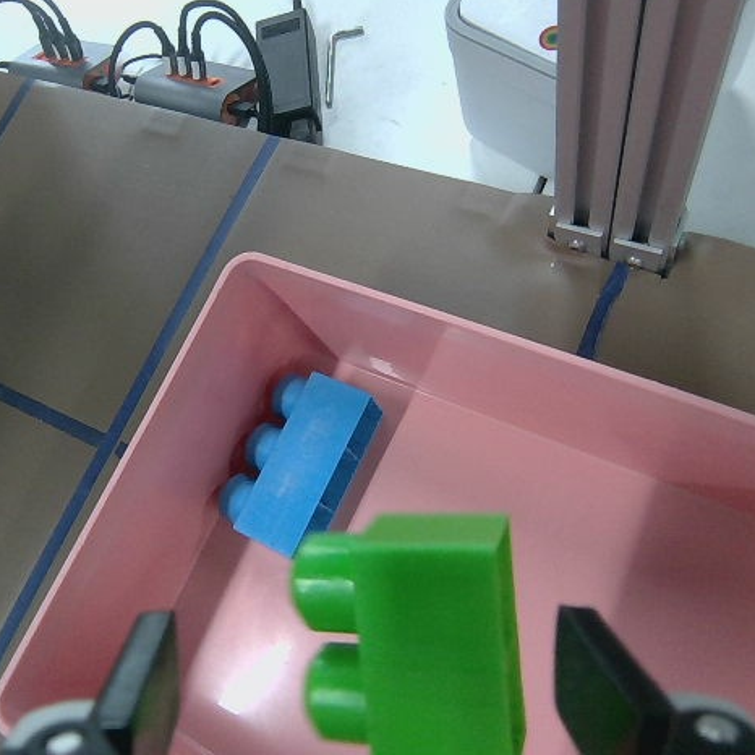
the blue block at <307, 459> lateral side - Left.
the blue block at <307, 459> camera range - 0.395 m.
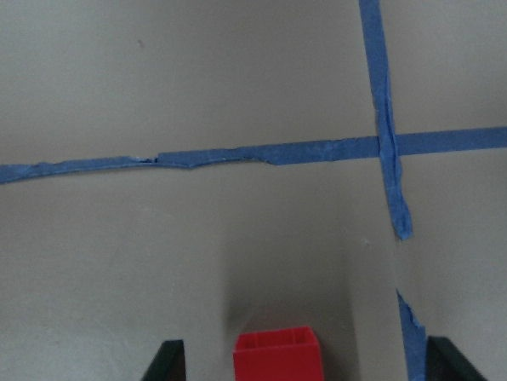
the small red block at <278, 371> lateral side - Left.
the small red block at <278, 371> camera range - 0.139 m.
